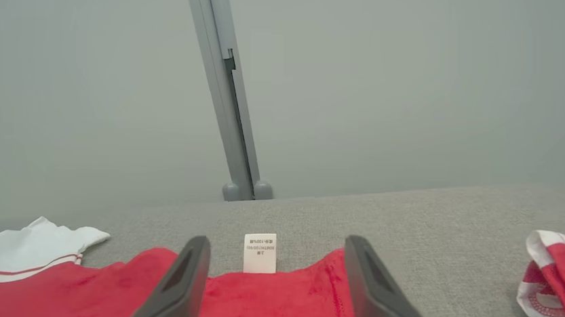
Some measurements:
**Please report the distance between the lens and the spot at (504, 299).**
212 millimetres.

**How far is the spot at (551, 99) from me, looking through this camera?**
597 millimetres.

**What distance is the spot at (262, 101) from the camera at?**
652 millimetres.

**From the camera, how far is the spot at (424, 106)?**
625 millimetres.

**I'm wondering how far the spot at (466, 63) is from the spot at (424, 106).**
90 millimetres.

